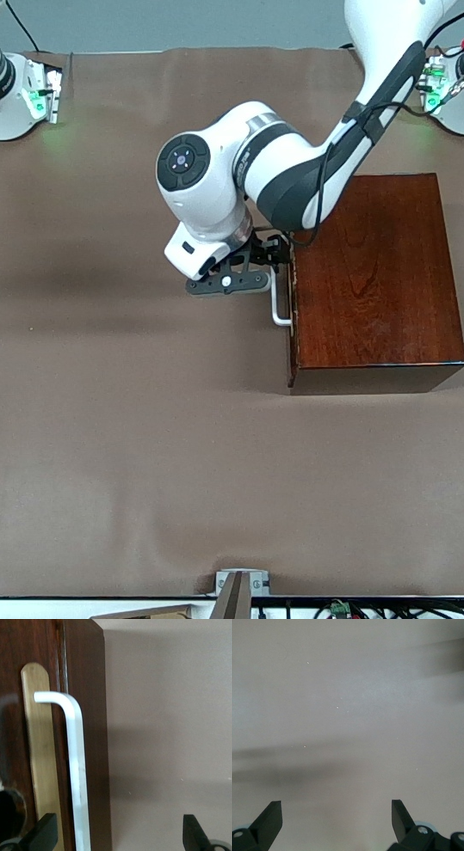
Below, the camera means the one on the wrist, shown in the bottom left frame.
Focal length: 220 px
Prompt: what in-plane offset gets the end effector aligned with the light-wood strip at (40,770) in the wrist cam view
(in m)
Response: 0.059 m to the left, then 0.043 m up

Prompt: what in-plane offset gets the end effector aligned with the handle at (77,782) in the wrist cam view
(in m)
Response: 0.031 m to the left, then 0.035 m up

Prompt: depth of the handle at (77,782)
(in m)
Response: 0.159 m

